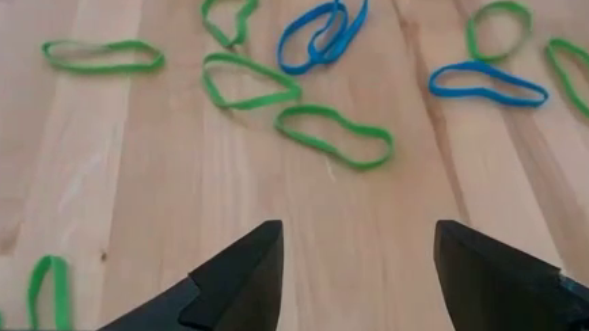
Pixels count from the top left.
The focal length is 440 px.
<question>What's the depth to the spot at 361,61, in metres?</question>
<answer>0.300 m</answer>
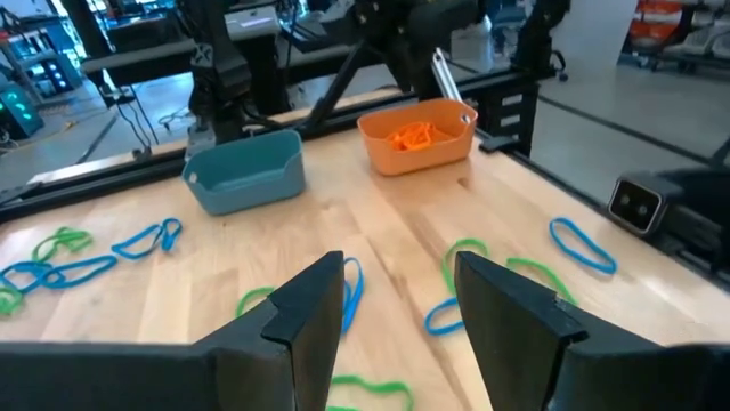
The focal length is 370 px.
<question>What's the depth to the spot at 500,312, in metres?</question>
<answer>0.080 m</answer>
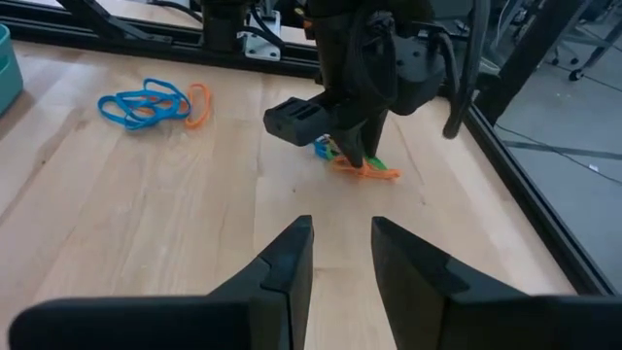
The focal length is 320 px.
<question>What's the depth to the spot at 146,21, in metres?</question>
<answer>0.457 m</answer>
